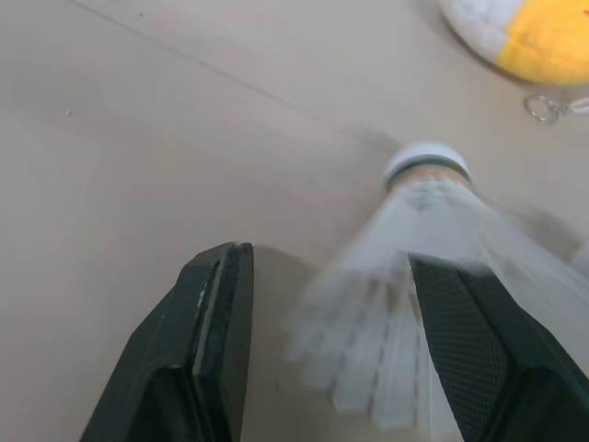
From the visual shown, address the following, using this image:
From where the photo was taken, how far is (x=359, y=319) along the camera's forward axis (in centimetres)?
10.3

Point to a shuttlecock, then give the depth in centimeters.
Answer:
(419, 213), 10.5 centimeters

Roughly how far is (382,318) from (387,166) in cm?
5.0

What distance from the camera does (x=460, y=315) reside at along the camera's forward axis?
73 millimetres

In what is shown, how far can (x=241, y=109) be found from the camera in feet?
0.41

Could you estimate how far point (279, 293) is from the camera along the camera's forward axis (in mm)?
95

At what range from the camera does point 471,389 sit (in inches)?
2.72

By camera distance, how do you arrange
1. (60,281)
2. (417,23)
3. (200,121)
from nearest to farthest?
(60,281) → (200,121) → (417,23)

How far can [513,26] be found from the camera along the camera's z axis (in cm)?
15.3

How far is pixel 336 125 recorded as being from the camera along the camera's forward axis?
0.13 metres

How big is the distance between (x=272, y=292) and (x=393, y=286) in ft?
0.12

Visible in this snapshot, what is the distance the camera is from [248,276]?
88mm

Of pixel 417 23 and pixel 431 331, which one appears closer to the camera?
pixel 431 331

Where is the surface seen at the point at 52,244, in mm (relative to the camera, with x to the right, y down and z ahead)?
(-58, 5, 85)

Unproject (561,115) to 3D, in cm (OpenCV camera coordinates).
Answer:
(12.7, -5.1, 16.9)

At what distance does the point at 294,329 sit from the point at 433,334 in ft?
0.11

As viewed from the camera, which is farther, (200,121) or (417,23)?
(417,23)

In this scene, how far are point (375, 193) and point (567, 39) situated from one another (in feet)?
0.38
